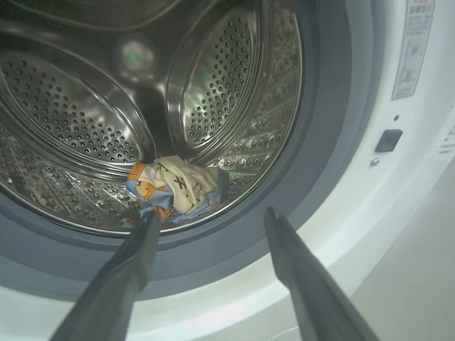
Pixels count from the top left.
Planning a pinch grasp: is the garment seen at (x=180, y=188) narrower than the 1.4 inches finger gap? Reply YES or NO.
NO
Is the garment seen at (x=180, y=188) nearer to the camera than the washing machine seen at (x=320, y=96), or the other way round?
the washing machine
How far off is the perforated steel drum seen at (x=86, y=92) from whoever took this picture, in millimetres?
428 millimetres
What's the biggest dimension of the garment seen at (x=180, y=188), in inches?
4.7 inches
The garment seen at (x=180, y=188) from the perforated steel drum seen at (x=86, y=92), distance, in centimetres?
27.6 centimetres
